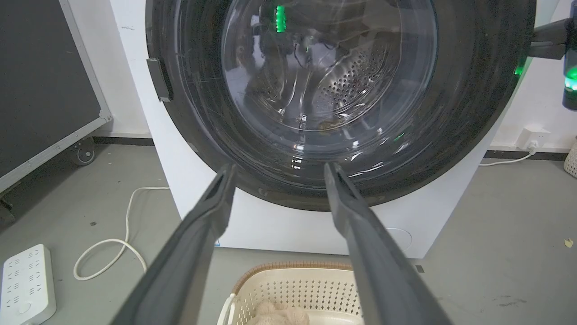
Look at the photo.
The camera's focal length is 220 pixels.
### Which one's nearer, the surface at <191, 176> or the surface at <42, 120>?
the surface at <191, 176>

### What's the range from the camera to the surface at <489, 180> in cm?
about 84.9 cm

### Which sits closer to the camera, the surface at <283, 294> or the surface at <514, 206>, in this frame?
the surface at <283, 294>

